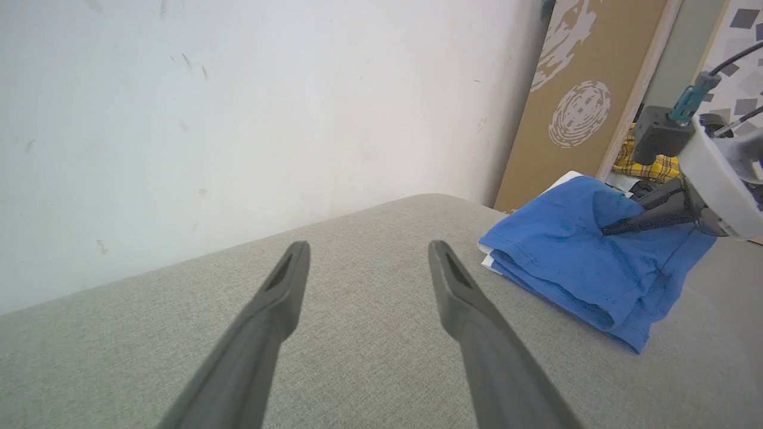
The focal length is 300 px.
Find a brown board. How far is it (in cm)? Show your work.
Location: (584, 96)
Edges: (532, 84), (622, 117)
Span in the image = √((622 − 532)² + (117 − 84)²) = 96 px
Actual span ≈ 24.8 cm
Distance from the camera = focal length × actual span ÷ span in the image = 300 × 24.8 ÷ 96 = 77.5 cm
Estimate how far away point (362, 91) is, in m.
0.543
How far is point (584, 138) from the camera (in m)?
0.775
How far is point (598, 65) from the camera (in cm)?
72.2
